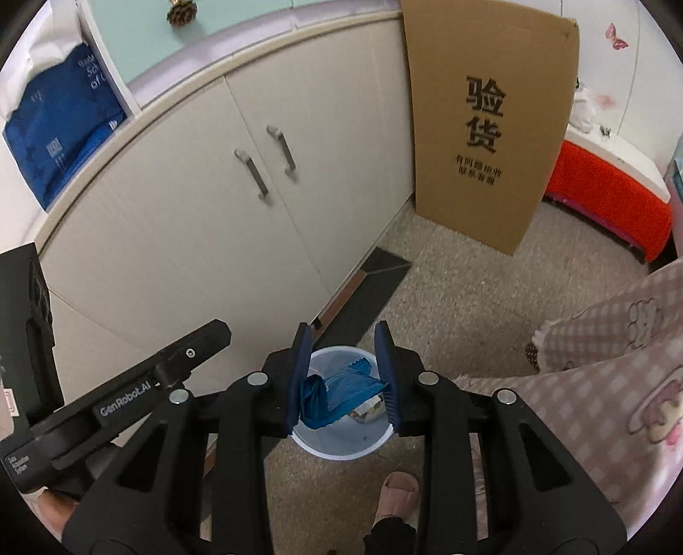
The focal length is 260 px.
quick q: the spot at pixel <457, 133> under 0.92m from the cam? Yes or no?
Yes.

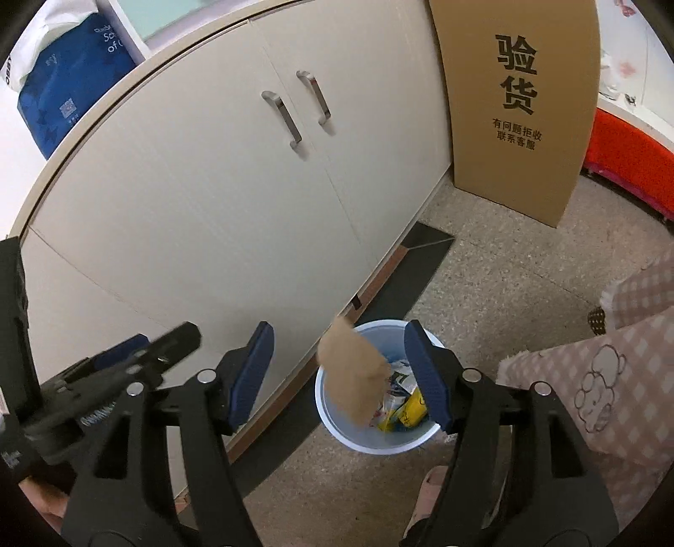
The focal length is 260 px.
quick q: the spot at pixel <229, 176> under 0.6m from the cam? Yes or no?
Yes.

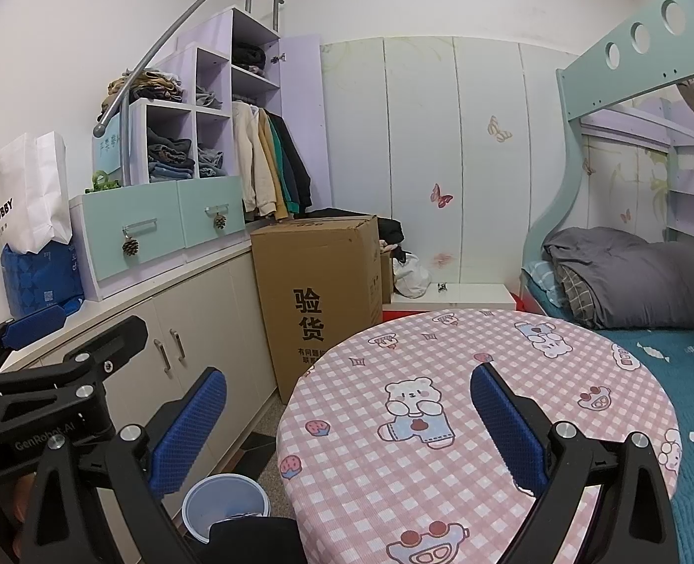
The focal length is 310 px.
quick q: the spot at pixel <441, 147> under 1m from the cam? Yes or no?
No.

